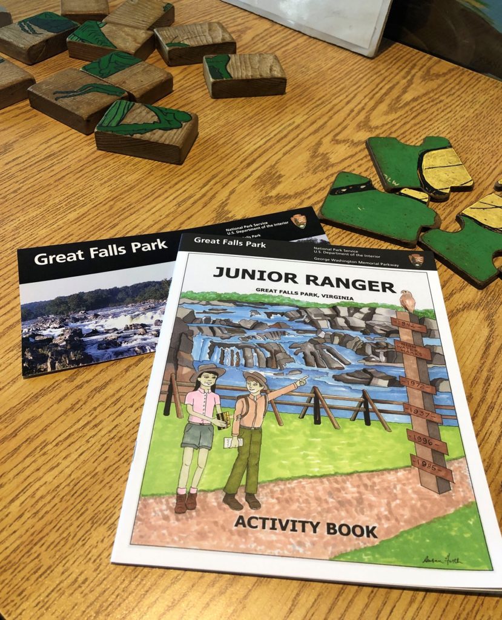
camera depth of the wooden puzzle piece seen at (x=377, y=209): 23.1 inches.
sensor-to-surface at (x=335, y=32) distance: 29.7 inches.
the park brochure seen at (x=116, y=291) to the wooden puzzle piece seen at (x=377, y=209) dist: 8.0 inches.
